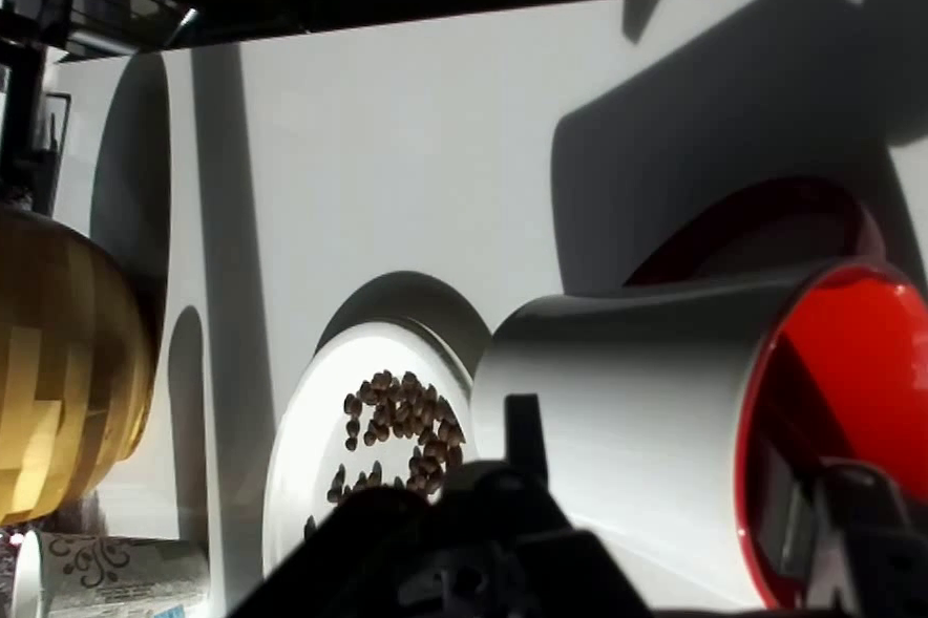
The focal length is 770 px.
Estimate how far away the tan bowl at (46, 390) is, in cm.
68.0
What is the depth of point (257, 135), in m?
0.598
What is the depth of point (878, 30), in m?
0.231
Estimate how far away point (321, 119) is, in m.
0.514
